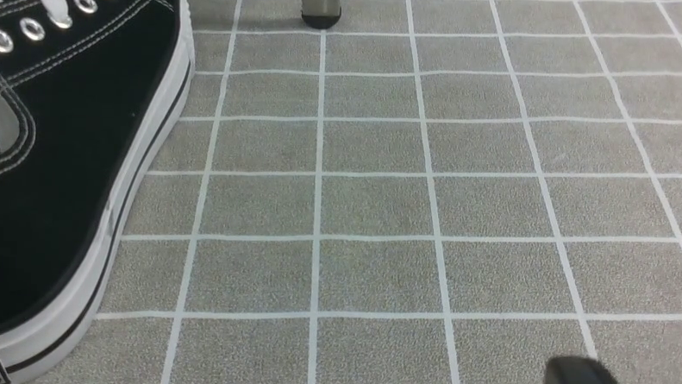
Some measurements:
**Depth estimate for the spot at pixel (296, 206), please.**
~13.2 inches

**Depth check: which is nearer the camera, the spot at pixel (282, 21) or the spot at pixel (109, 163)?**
The spot at pixel (109, 163)

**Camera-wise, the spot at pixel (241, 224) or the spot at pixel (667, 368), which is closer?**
The spot at pixel (667, 368)

